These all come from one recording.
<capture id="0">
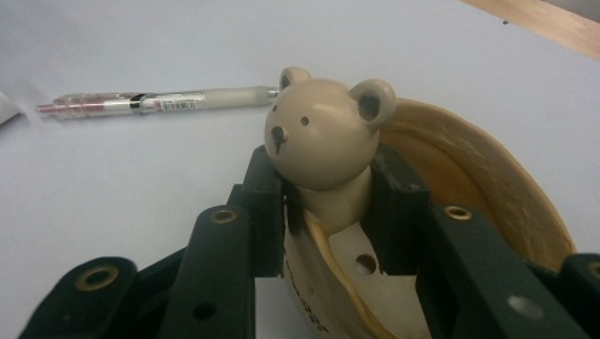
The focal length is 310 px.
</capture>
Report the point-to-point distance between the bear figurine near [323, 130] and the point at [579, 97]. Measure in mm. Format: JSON {"estimate_mm": 253}
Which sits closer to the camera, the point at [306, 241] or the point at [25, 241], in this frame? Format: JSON {"estimate": "point at [306, 241]"}
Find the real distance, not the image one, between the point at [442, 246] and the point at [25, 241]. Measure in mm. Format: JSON {"estimate_mm": 180}
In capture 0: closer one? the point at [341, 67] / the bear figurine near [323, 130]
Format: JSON {"estimate": "bear figurine near [323, 130]"}
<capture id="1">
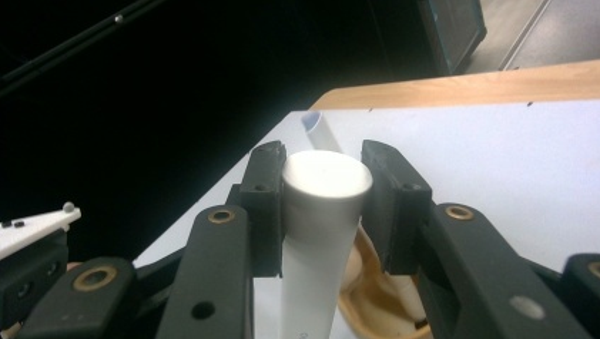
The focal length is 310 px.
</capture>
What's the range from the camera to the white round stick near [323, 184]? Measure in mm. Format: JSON {"estimate_mm": 84}
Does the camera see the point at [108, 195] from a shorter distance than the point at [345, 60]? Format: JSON {"estimate": true}
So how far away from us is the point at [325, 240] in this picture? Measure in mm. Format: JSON {"estimate_mm": 84}
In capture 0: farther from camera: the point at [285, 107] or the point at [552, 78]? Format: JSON {"estimate": "point at [552, 78]"}
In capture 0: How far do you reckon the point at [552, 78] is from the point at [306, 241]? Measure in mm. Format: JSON {"estimate_mm": 251}
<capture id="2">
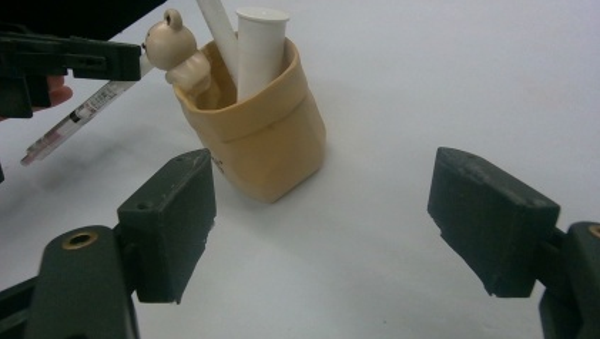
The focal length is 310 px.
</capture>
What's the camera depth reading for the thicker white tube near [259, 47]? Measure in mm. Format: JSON {"estimate_mm": 153}
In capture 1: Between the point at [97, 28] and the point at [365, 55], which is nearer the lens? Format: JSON {"estimate": "point at [97, 28]"}
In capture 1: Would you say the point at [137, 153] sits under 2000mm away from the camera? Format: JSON {"estimate": true}
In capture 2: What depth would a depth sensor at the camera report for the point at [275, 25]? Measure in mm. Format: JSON {"estimate_mm": 148}
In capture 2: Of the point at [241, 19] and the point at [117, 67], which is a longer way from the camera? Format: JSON {"estimate": "point at [117, 67]"}
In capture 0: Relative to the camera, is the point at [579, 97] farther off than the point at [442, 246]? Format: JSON {"estimate": true}
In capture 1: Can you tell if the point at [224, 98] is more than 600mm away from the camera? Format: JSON {"estimate": true}
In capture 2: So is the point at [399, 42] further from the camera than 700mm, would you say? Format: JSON {"estimate": false}
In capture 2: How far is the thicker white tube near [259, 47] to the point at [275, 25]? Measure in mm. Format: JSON {"estimate_mm": 13}
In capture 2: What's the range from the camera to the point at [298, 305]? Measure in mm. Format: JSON {"estimate_mm": 151}
